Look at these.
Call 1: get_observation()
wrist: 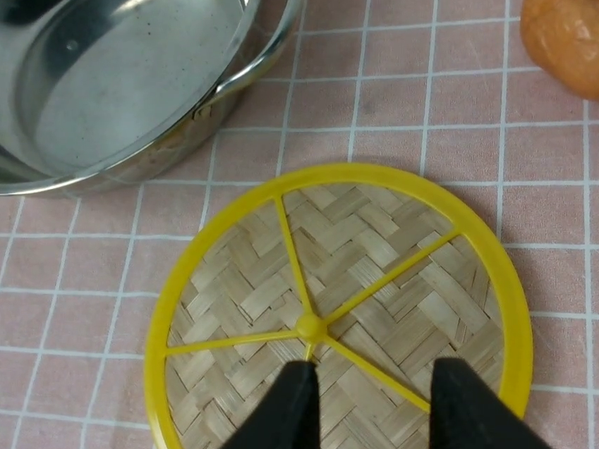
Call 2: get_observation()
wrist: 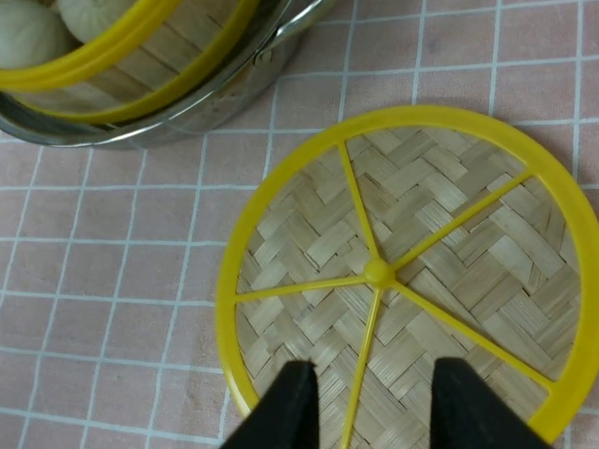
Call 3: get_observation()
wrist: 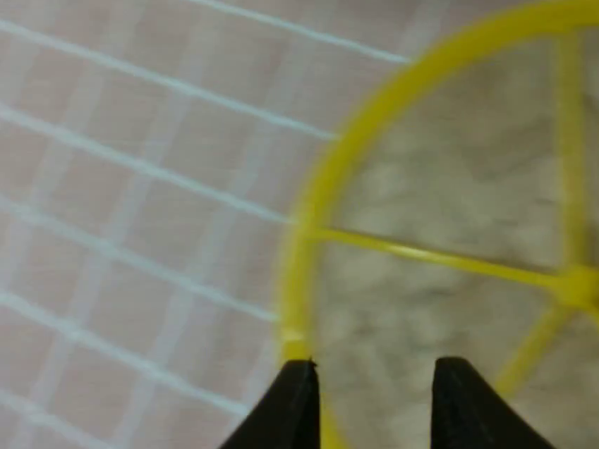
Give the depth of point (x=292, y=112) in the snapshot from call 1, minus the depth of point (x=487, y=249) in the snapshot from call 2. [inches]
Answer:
4.4
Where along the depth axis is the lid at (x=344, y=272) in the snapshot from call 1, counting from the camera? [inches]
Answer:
14.2
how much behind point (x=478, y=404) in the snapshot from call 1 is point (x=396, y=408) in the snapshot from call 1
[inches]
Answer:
9.1
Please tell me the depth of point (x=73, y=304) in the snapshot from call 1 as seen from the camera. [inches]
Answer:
17.3
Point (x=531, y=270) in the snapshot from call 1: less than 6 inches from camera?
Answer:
No.
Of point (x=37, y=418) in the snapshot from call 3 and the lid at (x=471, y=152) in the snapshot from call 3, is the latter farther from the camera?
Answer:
No.
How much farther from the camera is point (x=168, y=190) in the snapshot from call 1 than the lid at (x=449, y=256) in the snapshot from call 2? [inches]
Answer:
4.6
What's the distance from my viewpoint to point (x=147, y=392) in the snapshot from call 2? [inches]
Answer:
16.2
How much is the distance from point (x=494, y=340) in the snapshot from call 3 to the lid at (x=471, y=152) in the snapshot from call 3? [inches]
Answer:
2.7
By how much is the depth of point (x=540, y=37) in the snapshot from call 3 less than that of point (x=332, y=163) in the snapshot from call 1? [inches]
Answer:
7.1
